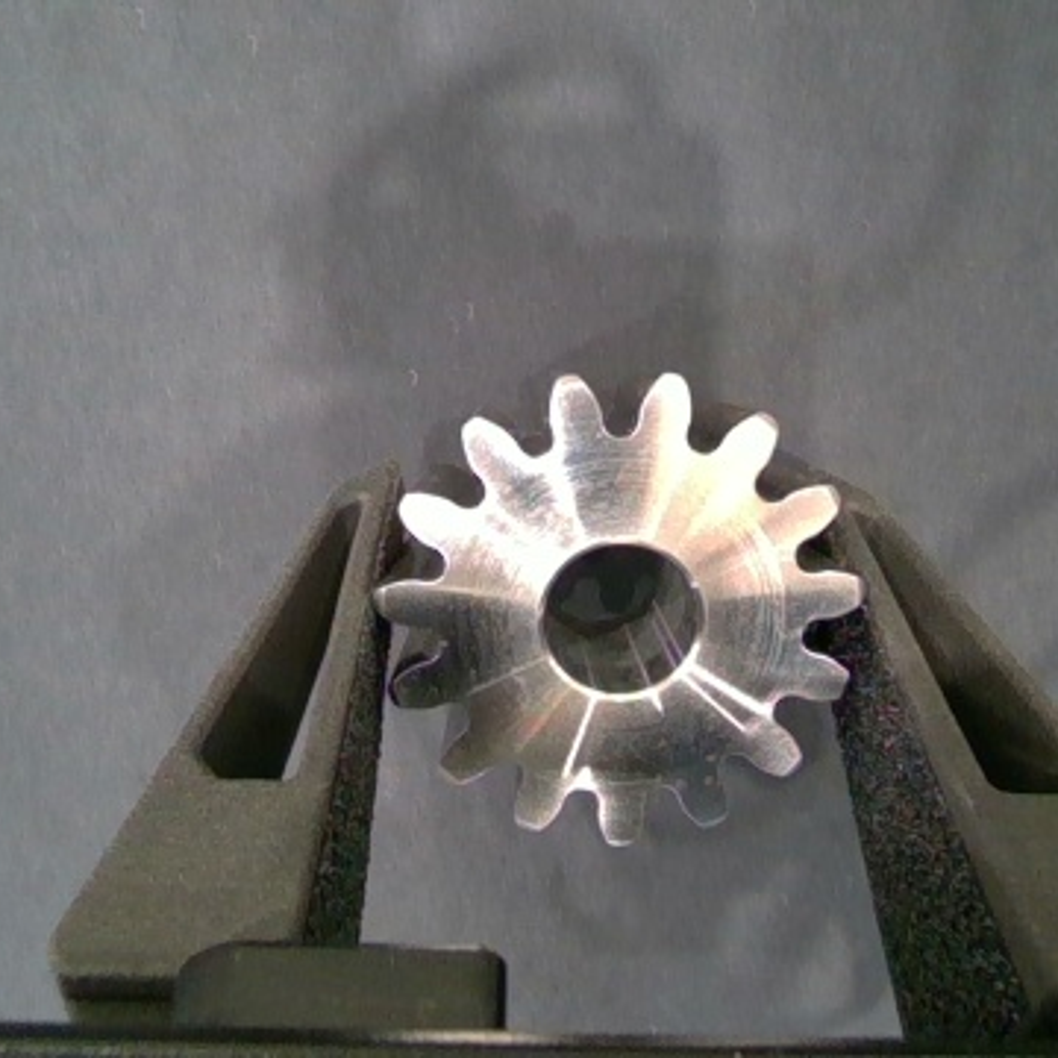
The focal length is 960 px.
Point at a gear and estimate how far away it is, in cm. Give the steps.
Position in the image: (606, 674)
Opposite edges: (568, 377), (660, 784)
Apparent size = sqrt((660 - 568)^2 + (784 - 377)^2) = 417 px
True size: about 4.4 cm
Distance = focal length * true size / apparent size = 960 * 4.4 / 417 = 10.1 cm
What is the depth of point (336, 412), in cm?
13.7
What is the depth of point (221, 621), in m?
0.145
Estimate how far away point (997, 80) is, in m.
0.127
